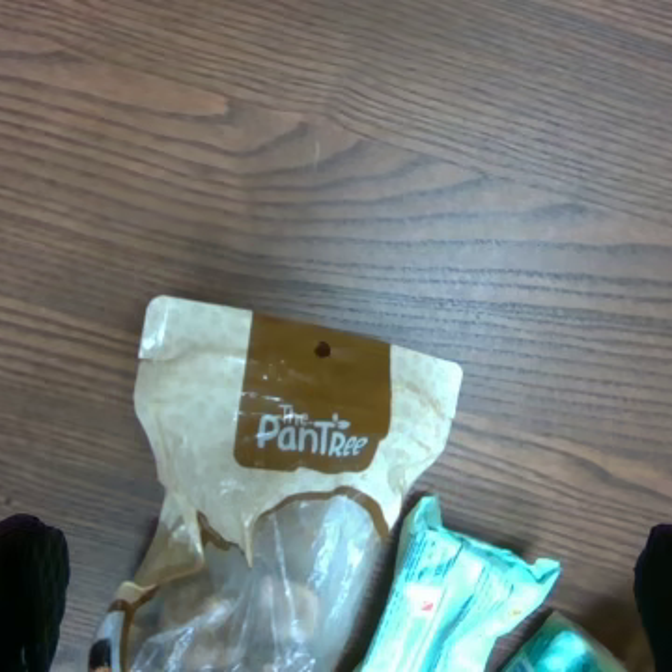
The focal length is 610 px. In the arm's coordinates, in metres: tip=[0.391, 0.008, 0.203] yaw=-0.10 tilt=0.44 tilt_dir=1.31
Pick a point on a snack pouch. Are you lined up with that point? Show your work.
Snack pouch: at (295, 411)
Where the gripper would land: (315, 411)
Gap right in the picture ≈ -0.008 m
Gap up in the picture ≈ 0.000 m
Picture right, in the arm's axes = (cos(yaw), sin(yaw)) = (cos(-0.10), sin(-0.10)) = (0.995, -0.100)
Picture up, in the arm's axes = (-sin(yaw), cos(yaw)) = (0.100, 0.995)
Move = gap right · picture right + gap up · picture up = -0.008 · (0.995, -0.100) + 0.000 · (0.100, 0.995) = (-0.008, 0.001) m
Goal = tip + move = (0.391, 0.008) + (-0.008, 0.001) = (0.383, 0.009) m
Distance to move = √((-0.008)² + 0.001²) = 0.008 m
Lined up (within 0.02 m)? 0.008 < 0.02, so yes
